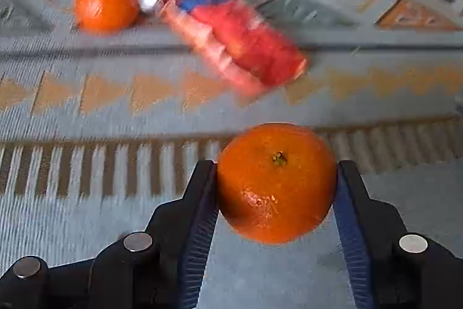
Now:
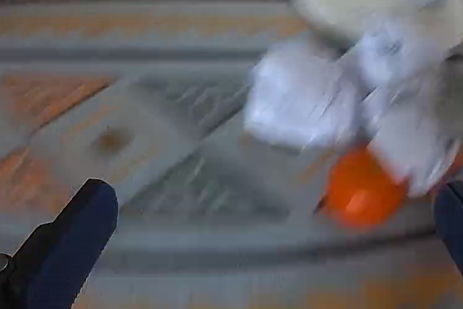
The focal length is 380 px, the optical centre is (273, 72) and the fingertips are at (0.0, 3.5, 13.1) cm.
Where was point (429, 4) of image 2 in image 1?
out of view
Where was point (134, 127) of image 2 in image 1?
out of view
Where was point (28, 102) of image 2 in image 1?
out of view
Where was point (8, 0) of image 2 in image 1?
out of view
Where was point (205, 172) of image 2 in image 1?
[12, 8]
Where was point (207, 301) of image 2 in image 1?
out of view
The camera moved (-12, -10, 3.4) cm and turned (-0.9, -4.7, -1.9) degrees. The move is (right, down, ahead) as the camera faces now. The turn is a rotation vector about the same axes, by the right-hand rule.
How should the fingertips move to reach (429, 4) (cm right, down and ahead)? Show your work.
Same point in image 1: out of view, so can't triangulate
Depth by eye ≈ 28.0 cm
Right of the camera ≈ 12.4 cm
Down from the camera ≈ -5.4 cm
From the fingertips = (right, down, depth) - fingertips = (12.4, -5.4, 28.0) - (0.0, 3.5, 13.1) = (12.4, -8.9, 14.9) cm
Is that point where the fingertips would close? no
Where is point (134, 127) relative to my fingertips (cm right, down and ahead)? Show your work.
Same point in image 1: out of view, so can't triangulate
Depth by eye ≈ 19.3 cm
Right of the camera ≈ -7.5 cm
Down from the camera ≈ 2.9 cm
From the fingertips = (right, down, depth) - fingertips = (-7.5, 2.9, 19.3) - (0.0, 3.5, 13.1) = (-7.5, -0.6, 6.2) cm
Is that point where the fingertips would close? no
